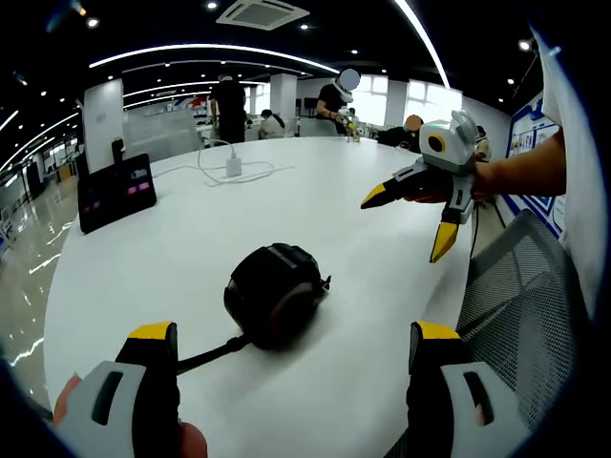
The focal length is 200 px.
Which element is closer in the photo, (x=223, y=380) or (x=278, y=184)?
(x=223, y=380)

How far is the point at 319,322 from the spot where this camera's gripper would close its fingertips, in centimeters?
9.2

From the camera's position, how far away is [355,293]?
0.767ft

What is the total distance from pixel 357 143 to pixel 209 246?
1413 millimetres

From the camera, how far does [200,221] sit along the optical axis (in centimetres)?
35.0

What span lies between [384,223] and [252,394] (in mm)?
362

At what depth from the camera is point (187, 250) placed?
280 mm

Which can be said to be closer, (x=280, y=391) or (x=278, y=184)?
(x=280, y=391)

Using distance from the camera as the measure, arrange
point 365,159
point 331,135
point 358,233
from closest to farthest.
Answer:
point 358,233 < point 365,159 < point 331,135

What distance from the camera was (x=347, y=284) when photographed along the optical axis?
0.245 meters

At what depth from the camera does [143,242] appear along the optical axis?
0.932 ft

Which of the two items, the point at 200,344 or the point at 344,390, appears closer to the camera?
the point at 344,390

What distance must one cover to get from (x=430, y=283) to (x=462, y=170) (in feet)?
0.542

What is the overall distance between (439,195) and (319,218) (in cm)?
21.9

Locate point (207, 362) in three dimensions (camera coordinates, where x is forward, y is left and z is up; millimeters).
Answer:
(145, 85, -120)

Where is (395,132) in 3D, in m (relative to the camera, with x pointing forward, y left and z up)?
(1.483, -0.845, 0.886)

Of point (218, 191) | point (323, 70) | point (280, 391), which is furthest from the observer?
point (323, 70)

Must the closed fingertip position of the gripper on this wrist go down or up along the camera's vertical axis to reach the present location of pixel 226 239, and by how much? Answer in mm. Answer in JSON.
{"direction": "up", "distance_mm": 48}

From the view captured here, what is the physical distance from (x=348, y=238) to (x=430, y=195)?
0.151m

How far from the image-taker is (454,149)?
172mm

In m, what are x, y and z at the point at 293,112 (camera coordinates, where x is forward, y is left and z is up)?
(5.900, 0.206, 4.015)

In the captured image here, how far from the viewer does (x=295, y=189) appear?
49.7cm

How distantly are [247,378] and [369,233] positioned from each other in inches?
11.75

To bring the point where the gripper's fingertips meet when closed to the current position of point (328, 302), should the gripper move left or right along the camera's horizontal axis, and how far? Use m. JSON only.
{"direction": "right", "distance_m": 0.030}

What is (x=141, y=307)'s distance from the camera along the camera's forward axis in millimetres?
182

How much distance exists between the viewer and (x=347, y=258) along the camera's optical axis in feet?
0.947

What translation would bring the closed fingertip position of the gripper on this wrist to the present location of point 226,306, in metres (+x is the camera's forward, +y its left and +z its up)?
(0.037, 0.064, -0.003)
